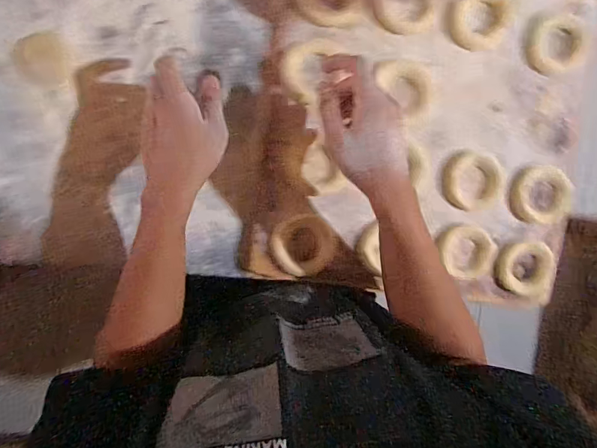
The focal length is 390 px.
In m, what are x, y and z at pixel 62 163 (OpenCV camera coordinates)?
(-0.288, -0.074, 0.477)

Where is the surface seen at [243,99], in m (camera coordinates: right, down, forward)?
(-0.069, -0.157, 0.493)

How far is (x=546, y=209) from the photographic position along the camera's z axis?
0.550m

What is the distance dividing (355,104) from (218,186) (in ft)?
0.715

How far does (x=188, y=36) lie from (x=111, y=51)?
92mm

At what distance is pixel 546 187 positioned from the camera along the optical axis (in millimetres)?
542

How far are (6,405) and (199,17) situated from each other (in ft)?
1.669

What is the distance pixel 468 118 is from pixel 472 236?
6.19 inches

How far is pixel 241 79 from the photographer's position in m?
0.492

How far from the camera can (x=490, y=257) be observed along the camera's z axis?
0.538 meters

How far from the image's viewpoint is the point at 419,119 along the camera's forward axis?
505 mm

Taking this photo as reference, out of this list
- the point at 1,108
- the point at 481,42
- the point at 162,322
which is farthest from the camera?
the point at 481,42

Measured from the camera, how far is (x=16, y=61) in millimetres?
442

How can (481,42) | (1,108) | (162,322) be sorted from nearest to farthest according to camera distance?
(162,322)
(1,108)
(481,42)

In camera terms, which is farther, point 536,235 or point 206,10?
point 536,235

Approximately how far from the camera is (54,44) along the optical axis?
1.475 feet

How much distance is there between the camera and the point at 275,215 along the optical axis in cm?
49.6

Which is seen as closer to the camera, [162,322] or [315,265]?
[162,322]

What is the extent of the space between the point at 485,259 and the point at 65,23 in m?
0.602

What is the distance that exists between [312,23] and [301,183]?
0.641ft

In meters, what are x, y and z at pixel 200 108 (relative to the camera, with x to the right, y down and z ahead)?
(-0.097, -0.114, 0.385)

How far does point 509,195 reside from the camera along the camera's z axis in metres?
0.527

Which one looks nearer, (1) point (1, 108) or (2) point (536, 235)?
(1) point (1, 108)
